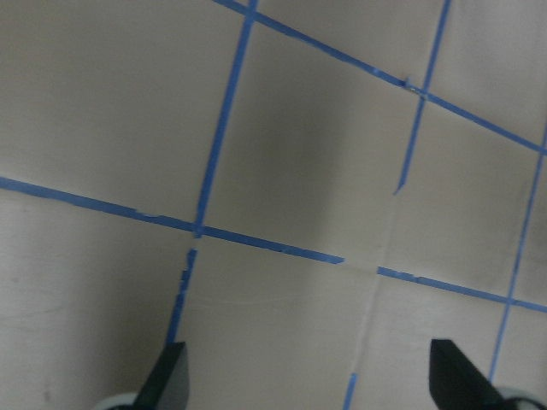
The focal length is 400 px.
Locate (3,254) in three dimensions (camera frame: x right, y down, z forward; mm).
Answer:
(-245, 45, 353)

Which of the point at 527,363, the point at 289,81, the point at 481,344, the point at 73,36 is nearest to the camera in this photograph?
the point at 73,36

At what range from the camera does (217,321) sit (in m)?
0.43

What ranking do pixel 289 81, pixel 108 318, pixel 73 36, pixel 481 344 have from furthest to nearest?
pixel 481 344 → pixel 289 81 → pixel 108 318 → pixel 73 36

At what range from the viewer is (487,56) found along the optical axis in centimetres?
52.9

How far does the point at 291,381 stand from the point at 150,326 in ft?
0.60

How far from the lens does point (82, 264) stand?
1.240ft

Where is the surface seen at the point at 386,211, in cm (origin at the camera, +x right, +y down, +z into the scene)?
(13.3, 0.9, 50.1)

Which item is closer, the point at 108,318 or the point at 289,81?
the point at 108,318

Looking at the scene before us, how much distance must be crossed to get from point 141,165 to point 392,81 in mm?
306

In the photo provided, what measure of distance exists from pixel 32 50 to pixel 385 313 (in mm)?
477

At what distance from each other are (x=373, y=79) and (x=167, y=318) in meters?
0.35

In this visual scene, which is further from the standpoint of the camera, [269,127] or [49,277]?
[269,127]

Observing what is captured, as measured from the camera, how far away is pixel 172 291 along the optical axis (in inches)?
16.23

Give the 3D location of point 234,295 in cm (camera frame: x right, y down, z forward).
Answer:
(-5.0, 10.1, 43.8)

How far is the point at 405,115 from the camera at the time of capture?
1.621 ft

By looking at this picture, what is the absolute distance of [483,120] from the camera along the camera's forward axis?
540 mm

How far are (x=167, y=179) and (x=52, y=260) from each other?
128 millimetres

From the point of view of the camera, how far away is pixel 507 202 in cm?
57.8

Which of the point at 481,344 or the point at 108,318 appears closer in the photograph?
the point at 108,318

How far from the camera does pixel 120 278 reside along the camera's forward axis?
1.287ft

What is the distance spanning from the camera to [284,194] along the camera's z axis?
44.6 centimetres

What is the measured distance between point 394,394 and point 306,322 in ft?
0.60
